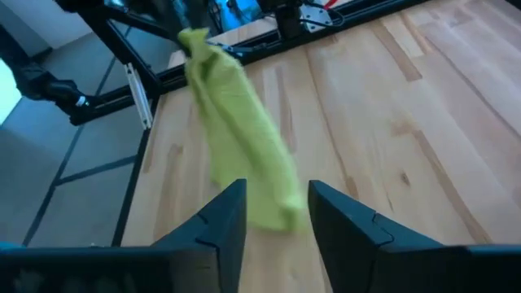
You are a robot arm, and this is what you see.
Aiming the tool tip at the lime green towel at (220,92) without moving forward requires 4.5 centimeters left and 1.8 centimeters up.
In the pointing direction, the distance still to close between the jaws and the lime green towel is 13.7 centimeters.
